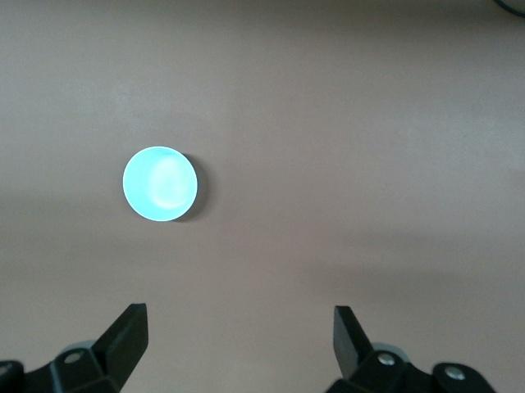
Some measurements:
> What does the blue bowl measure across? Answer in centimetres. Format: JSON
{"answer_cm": 11.7}
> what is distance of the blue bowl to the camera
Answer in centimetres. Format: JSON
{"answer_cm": 53.7}
